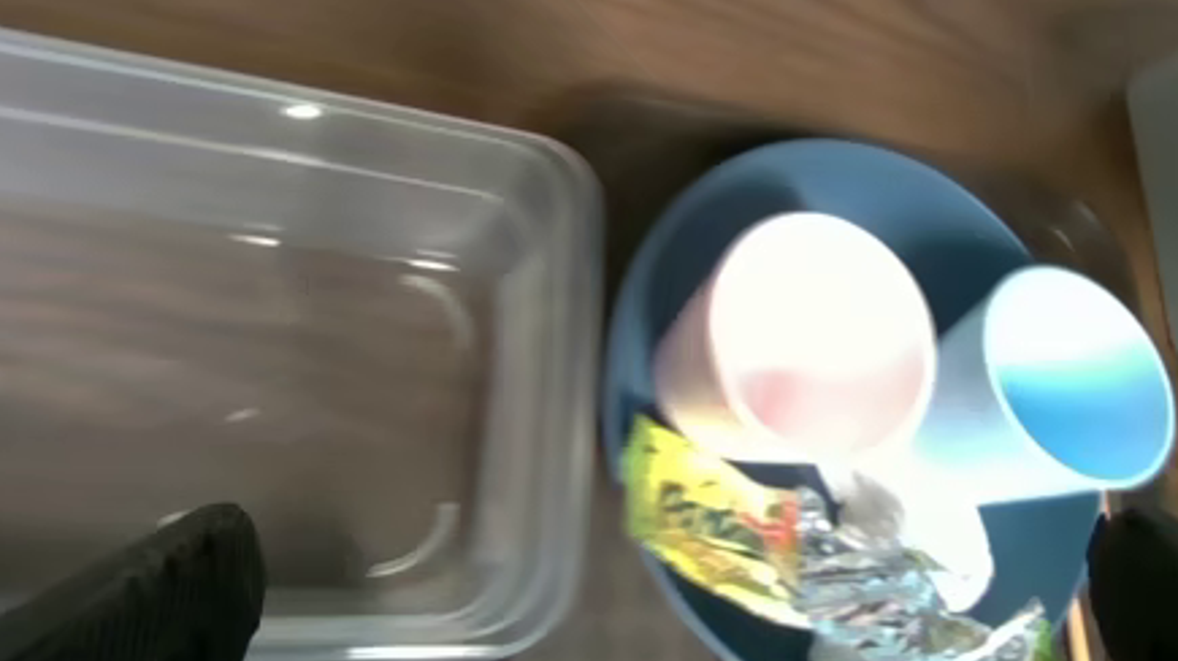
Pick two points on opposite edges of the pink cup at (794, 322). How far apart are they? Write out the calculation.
Actual span ≈ 7.4 cm
Edges: (794, 215), (794, 461)
Apparent span = 461 - 215 = 246 px
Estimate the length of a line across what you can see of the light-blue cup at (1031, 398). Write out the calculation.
Actual span ≈ 7.8 cm
Edges: (1031, 266), (1031, 497)
Apparent span = 497 - 266 = 231 px
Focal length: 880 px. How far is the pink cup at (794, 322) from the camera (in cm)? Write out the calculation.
Distance from the camera = focal length × actual span / apparent span = 880 × 7.4 / 246 = 26.5 cm
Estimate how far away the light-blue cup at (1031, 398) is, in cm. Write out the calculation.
Distance from the camera = focal length × actual span / apparent span = 880 × 7.8 / 231 = 29.7 cm
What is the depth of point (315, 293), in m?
0.298
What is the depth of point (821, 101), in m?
0.409
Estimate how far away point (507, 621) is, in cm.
19.9
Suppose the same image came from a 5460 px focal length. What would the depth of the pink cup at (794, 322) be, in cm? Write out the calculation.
Distance from the camera = focal length × actual span / apparent span = 5460 × 7.4 / 246 = 164.2 cm
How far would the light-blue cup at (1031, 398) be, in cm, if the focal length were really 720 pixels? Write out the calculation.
Distance from the camera = focal length × actual span / apparent span = 720 × 7.8 / 231 = 24.3 cm
